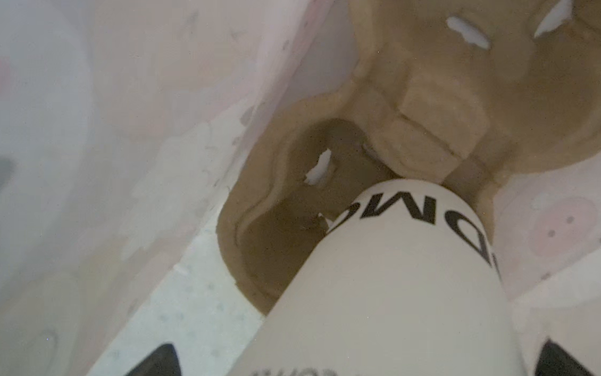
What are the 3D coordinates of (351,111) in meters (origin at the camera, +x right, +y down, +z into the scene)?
(0.019, -0.025, 0.122)

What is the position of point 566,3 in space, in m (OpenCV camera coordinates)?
(0.092, -0.059, 0.106)

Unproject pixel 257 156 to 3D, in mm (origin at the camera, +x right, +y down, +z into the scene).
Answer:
(-15, -11, 137)

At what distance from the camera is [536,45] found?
0.111 meters

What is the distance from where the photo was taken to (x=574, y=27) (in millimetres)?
104

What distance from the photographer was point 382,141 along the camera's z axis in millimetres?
123

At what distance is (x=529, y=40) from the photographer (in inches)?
4.45

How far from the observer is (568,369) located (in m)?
0.074

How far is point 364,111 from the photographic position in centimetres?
12.2

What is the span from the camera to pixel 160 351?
98 millimetres

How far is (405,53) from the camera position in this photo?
0.370ft

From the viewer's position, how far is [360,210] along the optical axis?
11.3cm
